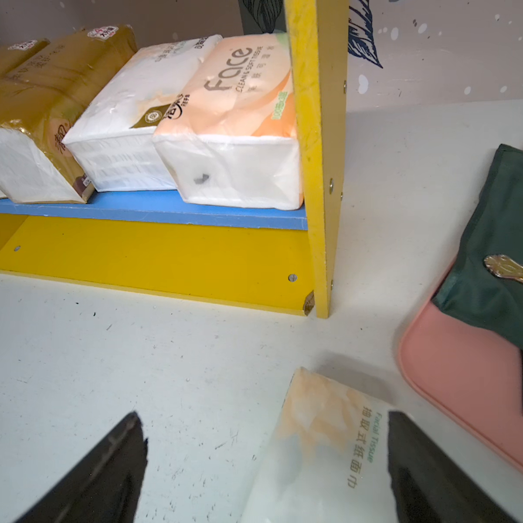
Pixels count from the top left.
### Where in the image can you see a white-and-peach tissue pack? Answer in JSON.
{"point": [323, 452]}

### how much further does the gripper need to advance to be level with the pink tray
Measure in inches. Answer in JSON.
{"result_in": 5.1}

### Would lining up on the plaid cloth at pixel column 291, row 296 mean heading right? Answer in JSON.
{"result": null}

